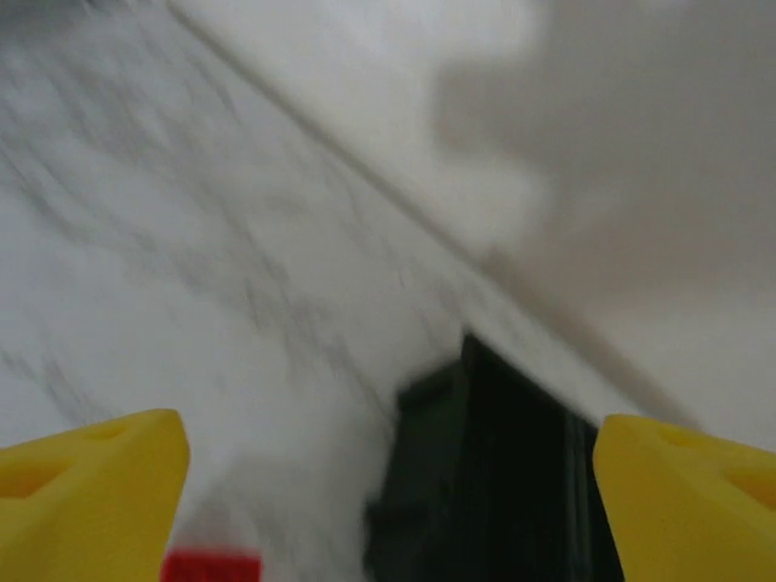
For the black container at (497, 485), what's the left/right correction for the gripper (mm)?

right 87

fingertips to the black container, forward component along the gripper's axis only (mm)? Just the number.

192

